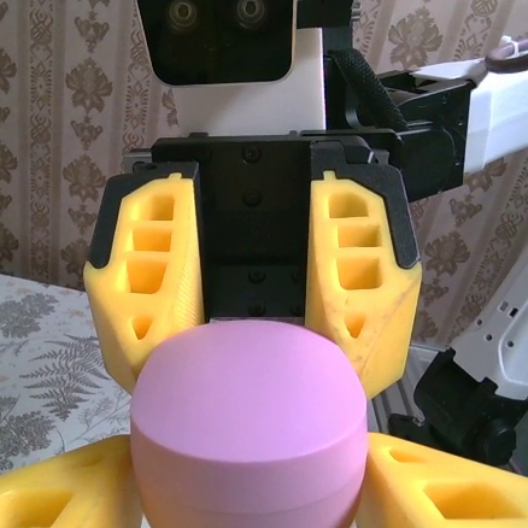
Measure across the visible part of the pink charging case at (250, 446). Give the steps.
True span: about 3.6 cm
Edges: (132, 446), (367, 446)
Apparent span = 367 - 132 = 235 px
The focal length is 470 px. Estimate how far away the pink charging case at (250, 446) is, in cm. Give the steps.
Depth = focal length * true span / apparent span = 470 * 3.6 / 235 = 7.2 cm
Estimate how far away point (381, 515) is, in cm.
7.0
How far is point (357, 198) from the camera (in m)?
0.129
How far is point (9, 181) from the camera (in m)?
0.736
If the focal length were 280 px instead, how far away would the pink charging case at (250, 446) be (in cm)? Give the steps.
Depth = focal length * true span / apparent span = 280 * 3.6 / 235 = 4.3 cm
